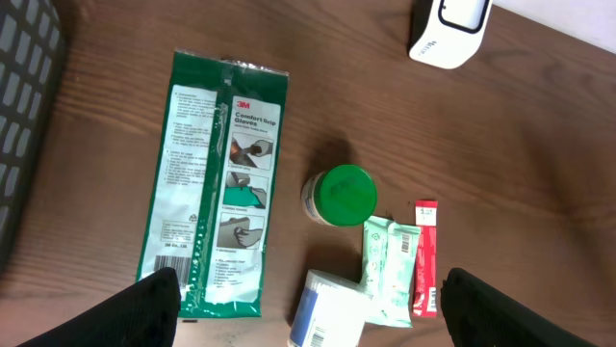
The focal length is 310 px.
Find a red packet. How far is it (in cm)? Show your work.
Pixel: (424, 306)
Endpoints: (424, 316), (425, 201)
Apparent size = sqrt((425 - 424)**2 + (316 - 201)**2) = 115 px
True size ~ 15.7 cm
Depth = focal length * true size / apparent size = 310 * 15.7 / 115 = 42.3 cm
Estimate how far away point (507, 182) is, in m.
0.494
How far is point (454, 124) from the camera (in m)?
0.479
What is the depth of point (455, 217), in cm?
46.0
